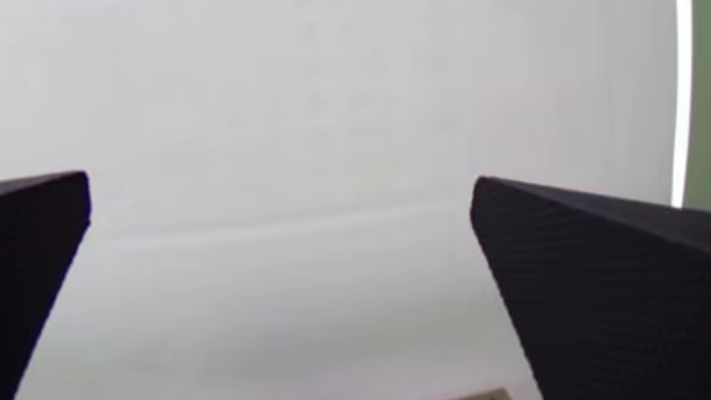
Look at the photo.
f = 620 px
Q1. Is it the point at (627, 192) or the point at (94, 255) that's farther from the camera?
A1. For the point at (627, 192) versus the point at (94, 255), the deeper object is the point at (627, 192).

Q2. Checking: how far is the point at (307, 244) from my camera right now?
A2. In this image, the depth of the point at (307, 244) is roughly 0.630 meters.

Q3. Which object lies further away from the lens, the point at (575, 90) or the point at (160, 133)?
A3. Comparing the point at (575, 90) with the point at (160, 133), the object at greater depth is the point at (575, 90).

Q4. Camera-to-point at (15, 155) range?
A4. The depth of the point at (15, 155) is 0.536 meters.

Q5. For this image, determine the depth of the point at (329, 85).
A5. Relative to the camera, the point at (329, 85) sits at a depth of 0.578 meters.

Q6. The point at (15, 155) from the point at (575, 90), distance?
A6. distance from the point at (15, 155) to the point at (575, 90) is roughly 0.586 meters

